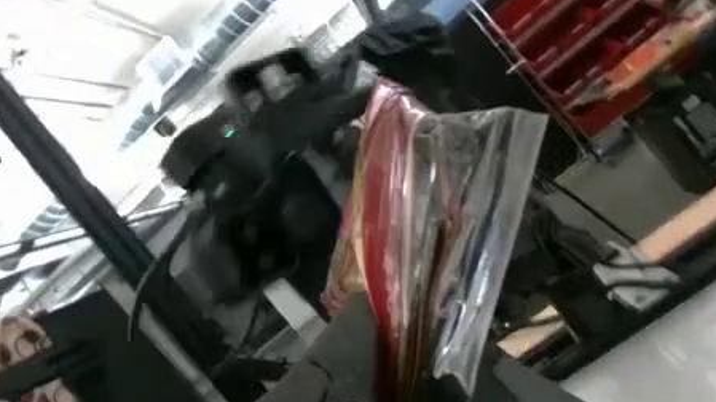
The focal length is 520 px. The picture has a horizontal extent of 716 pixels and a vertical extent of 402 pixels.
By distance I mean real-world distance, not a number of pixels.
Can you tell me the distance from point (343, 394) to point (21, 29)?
3442mm

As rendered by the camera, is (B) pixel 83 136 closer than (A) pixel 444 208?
No

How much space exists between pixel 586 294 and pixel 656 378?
109mm

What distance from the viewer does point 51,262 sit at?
409.7 cm

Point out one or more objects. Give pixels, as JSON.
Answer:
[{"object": "crimped clear seal", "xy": [487, 149]}]

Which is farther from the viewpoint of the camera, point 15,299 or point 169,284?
point 15,299

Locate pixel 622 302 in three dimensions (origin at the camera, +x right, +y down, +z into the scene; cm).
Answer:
(26.4, 10.2, 52.4)

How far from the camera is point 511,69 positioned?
3851mm

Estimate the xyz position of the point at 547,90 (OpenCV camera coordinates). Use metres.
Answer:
(1.345, -0.787, 3.779)

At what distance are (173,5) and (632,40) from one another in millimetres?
3155

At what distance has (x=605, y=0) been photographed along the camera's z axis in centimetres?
370.1

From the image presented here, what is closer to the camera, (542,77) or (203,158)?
(203,158)

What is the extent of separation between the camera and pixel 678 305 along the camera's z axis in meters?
0.50

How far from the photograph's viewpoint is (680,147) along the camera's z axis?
253.3cm

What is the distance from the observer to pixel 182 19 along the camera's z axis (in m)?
3.68

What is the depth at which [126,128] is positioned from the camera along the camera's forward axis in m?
3.80

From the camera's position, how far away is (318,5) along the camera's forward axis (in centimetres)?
390.6

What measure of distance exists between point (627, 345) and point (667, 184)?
2806 millimetres
